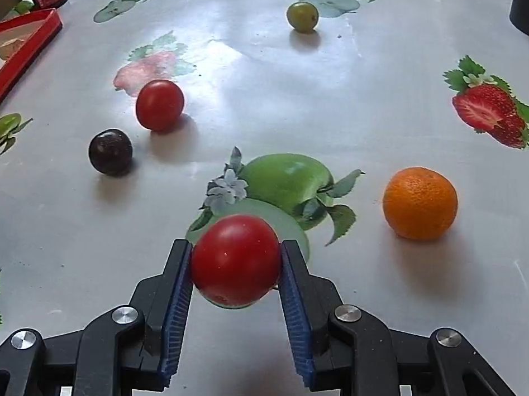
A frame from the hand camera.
Question: From this view, does the red tomato at pixel (234, 261) appear narrower than 2 cm? Return a boolean.
Answer: false

Question: Moving the red tomato at pixel (234, 261) toward the orange at pixel (418, 199): is that a move to the left or to the right in this view?
Answer: right

Question: If someone slid the orange at pixel (418, 199) over to the red tomato at pixel (234, 261), would it travel up or down in the frame?
Answer: down

